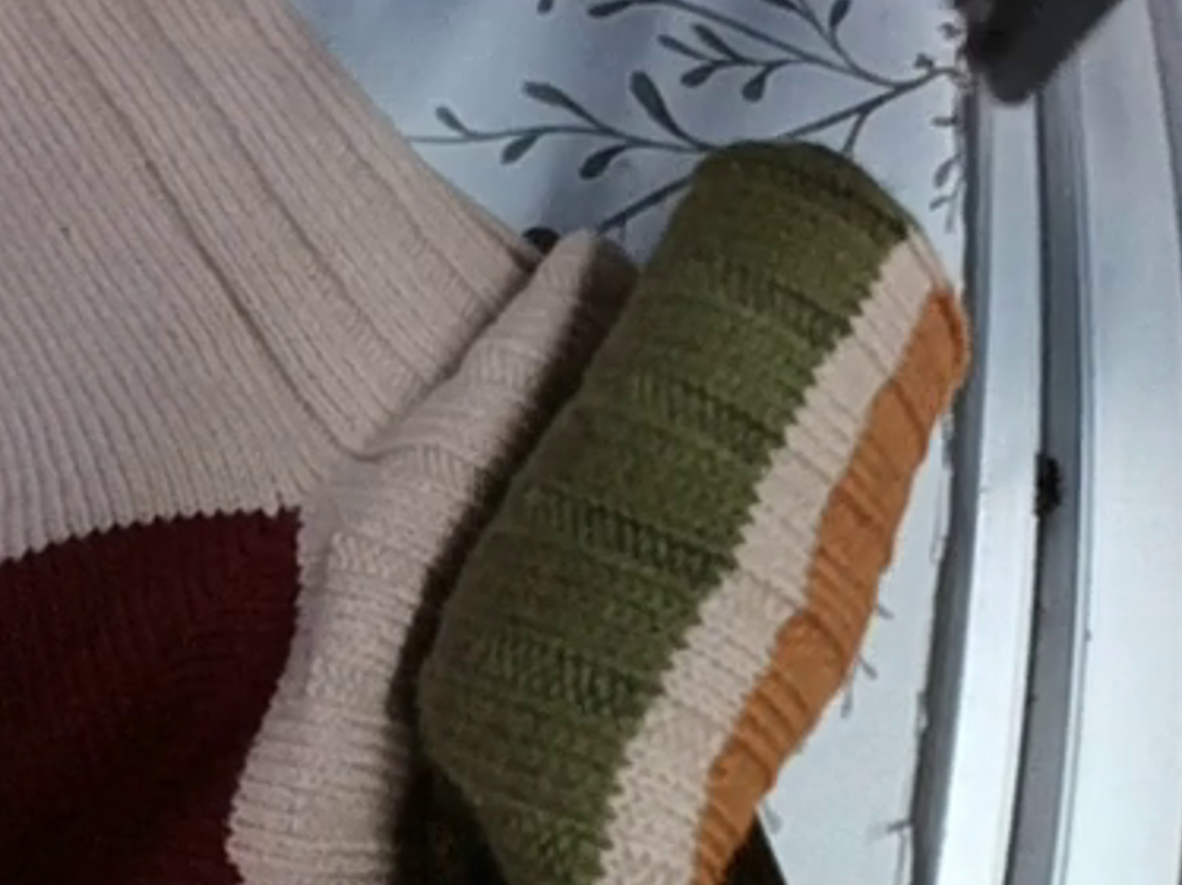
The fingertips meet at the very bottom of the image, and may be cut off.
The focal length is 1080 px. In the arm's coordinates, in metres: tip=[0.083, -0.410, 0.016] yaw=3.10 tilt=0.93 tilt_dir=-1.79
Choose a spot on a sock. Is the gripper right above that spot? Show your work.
Sock: at (178, 368)
Where the gripper would land: (619, 843)
Error right in the picture ≈ -0.048 m
Error up in the picture ≈ 0.047 m
Picture right, in the arm's axes = (cos(yaw), sin(yaw)) = (cos(3.10), sin(3.10)) = (-0.999, 0.042)
Picture up, in the arm's axes = (-sin(yaw), cos(yaw)) = (-0.042, -0.999)
Move = error right × picture right + error up × picture up = -0.048 × (-0.999, 0.042) + 0.047 × (-0.042, -0.999) = (0.046, -0.049) m
New position = tip + move = (0.083, -0.410) + (0.046, -0.049) = (0.129, -0.459) m
Distance to move = √(0.046² + (-0.049)²) = 0.067 m
Lined up (within 0.02 m)? 0.067 ≥ 0.02, so no
